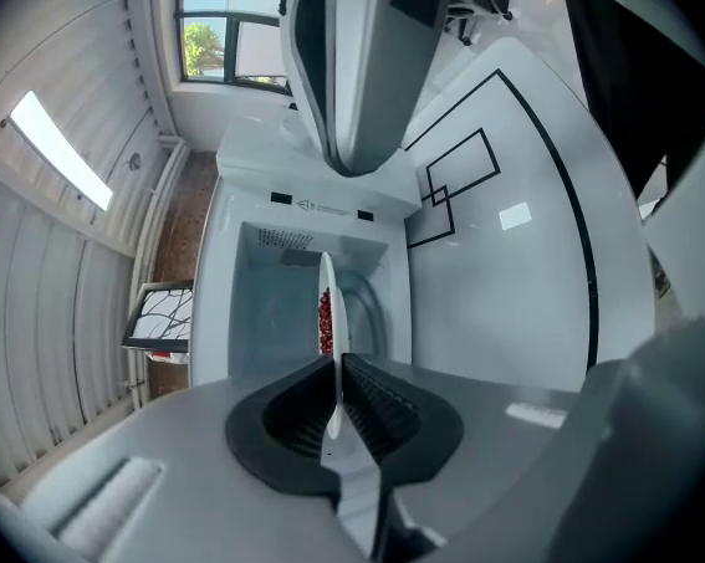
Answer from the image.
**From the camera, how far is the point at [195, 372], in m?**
The camera sees the point at [195, 372] at a depth of 0.130 m.

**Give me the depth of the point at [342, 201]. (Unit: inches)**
From the viewpoint of this photo, the point at [342, 201] is 8.4 in away.

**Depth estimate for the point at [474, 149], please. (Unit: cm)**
Relative to the camera, the point at [474, 149] sits at a depth of 16.9 cm.

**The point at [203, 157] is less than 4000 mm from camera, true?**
Yes.

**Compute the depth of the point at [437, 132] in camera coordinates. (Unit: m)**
Seen from the camera, the point at [437, 132] lies at a depth of 0.212 m.

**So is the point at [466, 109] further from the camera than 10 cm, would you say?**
Yes.

